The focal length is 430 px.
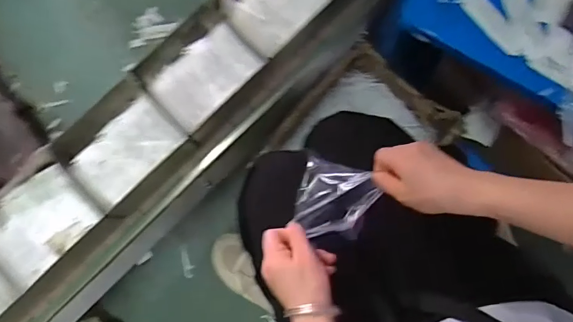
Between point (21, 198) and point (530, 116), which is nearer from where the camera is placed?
point (21, 198)

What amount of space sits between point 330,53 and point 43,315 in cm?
60.7

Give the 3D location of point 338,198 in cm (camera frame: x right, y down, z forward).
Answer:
(6.1, 4.4, 49.5)

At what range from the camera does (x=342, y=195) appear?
0.493 meters

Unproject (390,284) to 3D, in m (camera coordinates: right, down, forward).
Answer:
(0.131, 0.155, 0.535)

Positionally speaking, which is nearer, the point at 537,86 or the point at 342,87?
the point at 537,86

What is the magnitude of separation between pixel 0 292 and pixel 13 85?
0.659 metres

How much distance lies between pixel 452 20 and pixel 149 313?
830 millimetres

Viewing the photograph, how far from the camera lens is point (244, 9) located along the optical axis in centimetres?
60.4

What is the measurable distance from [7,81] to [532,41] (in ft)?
3.648

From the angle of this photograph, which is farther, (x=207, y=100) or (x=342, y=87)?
(x=342, y=87)

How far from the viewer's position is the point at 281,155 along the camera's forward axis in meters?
0.671

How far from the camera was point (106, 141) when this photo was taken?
0.597m

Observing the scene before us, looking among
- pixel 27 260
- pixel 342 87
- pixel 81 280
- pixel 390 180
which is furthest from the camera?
pixel 342 87

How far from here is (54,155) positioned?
23.48 inches

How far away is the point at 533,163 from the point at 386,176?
1.243 ft

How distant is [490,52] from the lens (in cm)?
52.3

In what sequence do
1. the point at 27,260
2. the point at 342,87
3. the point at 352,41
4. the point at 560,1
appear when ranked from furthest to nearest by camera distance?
1. the point at 342,87
2. the point at 352,41
3. the point at 27,260
4. the point at 560,1

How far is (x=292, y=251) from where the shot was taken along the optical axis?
45.8cm

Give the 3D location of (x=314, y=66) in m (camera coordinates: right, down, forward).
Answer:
(0.046, -0.156, 0.701)

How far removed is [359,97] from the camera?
2.841 feet

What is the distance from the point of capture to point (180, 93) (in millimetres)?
600

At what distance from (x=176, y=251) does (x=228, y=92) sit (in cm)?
48.2
